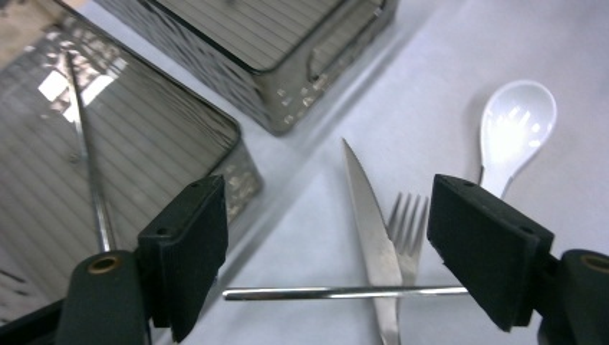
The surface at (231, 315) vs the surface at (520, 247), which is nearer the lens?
It's the surface at (520, 247).
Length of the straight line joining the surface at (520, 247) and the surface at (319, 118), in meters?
Just about 0.182 m.
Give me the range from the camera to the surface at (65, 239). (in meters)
Approximately 0.213 m.
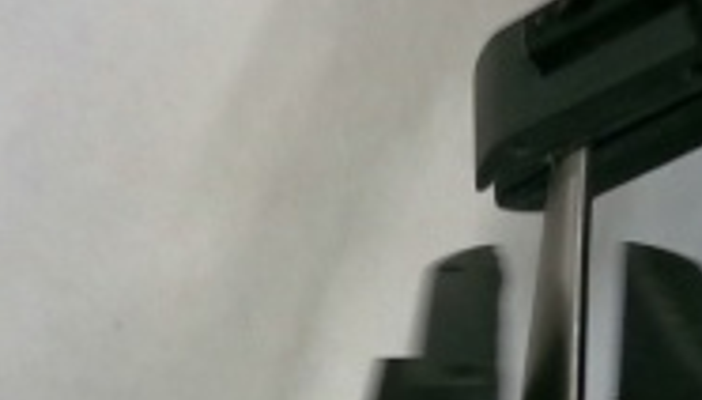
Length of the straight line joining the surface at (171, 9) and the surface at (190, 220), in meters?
Just about 0.045 m.
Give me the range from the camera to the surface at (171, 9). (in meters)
Approximately 0.183 m.
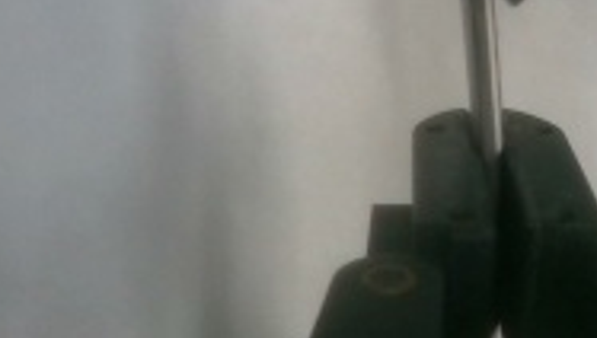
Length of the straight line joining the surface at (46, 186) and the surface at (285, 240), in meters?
Just about 0.043 m.
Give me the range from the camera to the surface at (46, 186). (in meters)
Approximately 0.123 m.
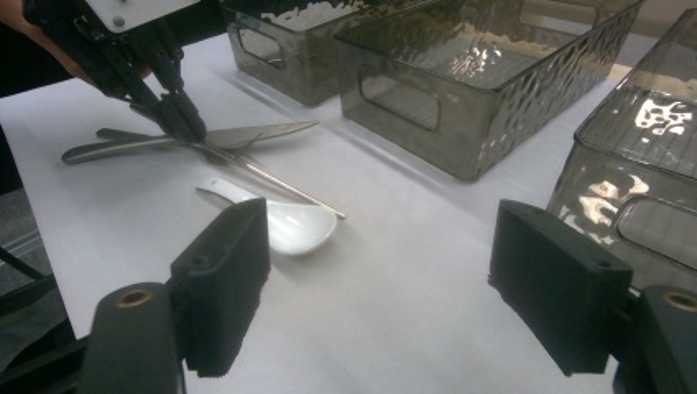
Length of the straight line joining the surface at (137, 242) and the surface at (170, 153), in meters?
Just about 0.104 m.
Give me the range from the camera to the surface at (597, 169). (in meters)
Approximately 0.176 m.
